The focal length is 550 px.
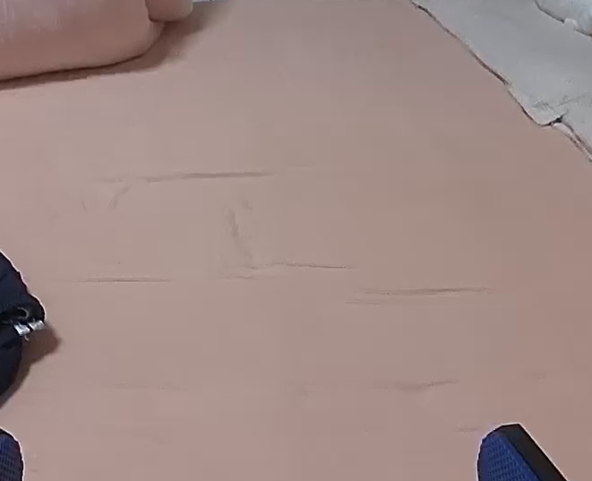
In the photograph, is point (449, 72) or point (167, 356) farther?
point (449, 72)

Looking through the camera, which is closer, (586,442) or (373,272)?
(586,442)

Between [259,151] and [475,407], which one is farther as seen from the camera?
[259,151]

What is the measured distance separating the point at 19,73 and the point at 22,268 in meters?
0.584

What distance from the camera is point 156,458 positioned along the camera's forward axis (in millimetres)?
334

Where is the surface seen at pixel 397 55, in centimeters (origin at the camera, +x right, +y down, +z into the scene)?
(18.5, -33.2, 94.4)

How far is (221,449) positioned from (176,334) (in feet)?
0.356

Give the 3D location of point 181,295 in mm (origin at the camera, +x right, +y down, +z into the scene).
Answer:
(-95, 45, 452)

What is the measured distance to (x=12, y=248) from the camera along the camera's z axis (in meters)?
0.495

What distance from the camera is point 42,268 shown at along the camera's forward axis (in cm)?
47.3

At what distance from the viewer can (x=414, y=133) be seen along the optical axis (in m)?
0.697

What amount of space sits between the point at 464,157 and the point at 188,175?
1.085 ft

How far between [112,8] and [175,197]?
50.1 cm

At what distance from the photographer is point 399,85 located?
82.9 centimetres

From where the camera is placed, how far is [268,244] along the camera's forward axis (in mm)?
506

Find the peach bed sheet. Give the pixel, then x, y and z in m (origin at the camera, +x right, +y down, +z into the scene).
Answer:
(304,261), at (0.008, 0.018, 0.491)

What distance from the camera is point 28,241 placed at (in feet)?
1.652

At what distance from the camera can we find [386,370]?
39.5 centimetres
